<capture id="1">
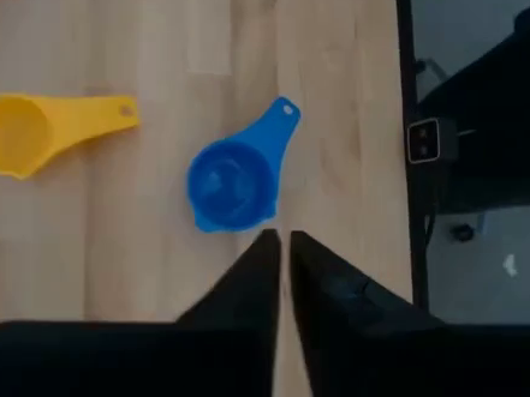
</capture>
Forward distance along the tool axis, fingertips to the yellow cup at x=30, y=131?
About 0.23 metres
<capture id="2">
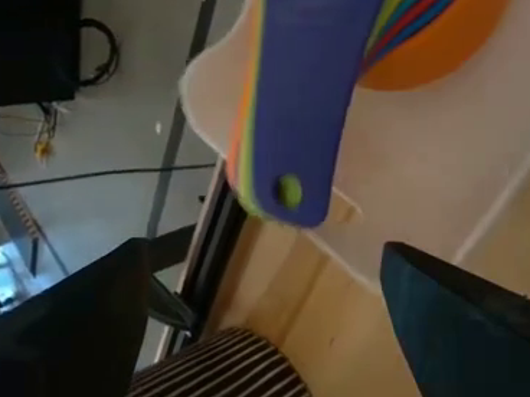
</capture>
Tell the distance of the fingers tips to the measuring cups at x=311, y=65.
About 0.06 metres
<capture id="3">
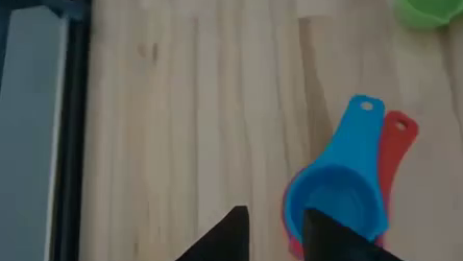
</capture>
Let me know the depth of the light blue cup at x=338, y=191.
About 0.28 metres
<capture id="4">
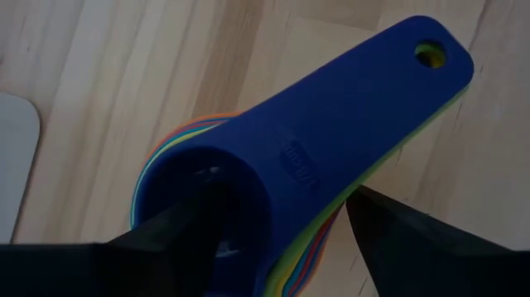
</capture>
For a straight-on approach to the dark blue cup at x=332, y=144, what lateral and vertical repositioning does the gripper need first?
0.01 metres right, 0.03 metres up
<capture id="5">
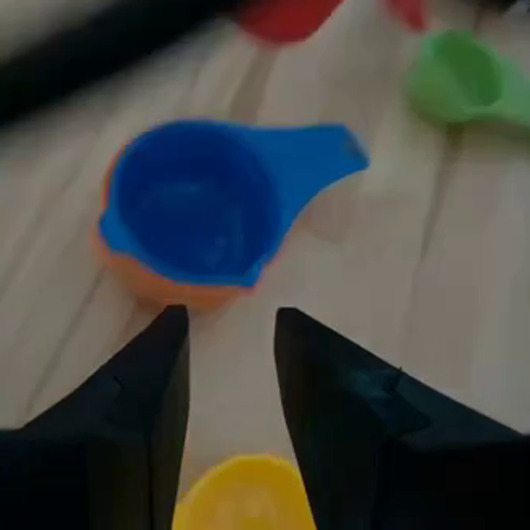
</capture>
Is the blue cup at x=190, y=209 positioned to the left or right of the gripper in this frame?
Left
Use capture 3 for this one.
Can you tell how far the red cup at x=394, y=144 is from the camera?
About 0.27 metres
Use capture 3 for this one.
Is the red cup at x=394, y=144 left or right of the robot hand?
Right
